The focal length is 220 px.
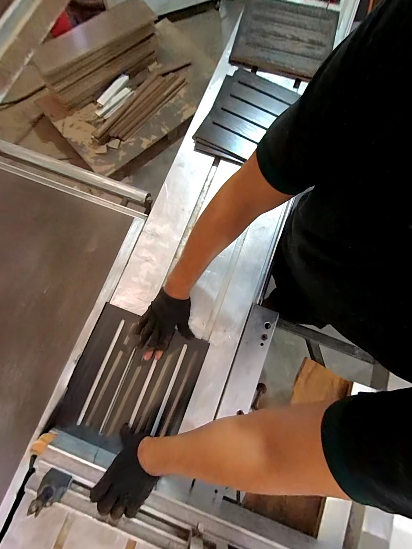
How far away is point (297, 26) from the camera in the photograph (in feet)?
2.501

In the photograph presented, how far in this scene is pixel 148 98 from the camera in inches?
61.41

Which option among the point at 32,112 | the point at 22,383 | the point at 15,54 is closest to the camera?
the point at 22,383

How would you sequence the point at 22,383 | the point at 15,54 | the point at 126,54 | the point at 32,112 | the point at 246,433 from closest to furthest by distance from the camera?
1. the point at 246,433
2. the point at 22,383
3. the point at 15,54
4. the point at 126,54
5. the point at 32,112

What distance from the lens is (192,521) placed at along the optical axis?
472mm

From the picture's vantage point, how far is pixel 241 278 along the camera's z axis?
24.65 inches

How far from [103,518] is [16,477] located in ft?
0.820

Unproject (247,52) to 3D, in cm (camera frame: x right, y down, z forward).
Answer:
(13.9, -75.0, 74.6)

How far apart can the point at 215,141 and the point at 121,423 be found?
32.01 inches

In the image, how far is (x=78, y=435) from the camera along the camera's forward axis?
0.531 meters

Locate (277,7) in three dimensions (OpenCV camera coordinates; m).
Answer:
(0.251, -0.947, 0.780)

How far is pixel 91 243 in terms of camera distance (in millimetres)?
617

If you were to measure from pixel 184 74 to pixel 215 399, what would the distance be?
2052mm

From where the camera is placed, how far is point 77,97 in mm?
1461

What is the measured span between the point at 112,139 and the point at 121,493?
175.9cm

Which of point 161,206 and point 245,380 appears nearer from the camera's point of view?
point 245,380

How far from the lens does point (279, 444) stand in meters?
0.278

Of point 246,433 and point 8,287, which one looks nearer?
point 246,433

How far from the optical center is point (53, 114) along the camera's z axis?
1503 mm

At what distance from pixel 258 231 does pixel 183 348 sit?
0.378 meters

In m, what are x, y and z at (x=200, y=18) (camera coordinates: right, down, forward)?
(-0.052, -2.227, 1.900)

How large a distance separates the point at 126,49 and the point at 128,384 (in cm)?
201.4
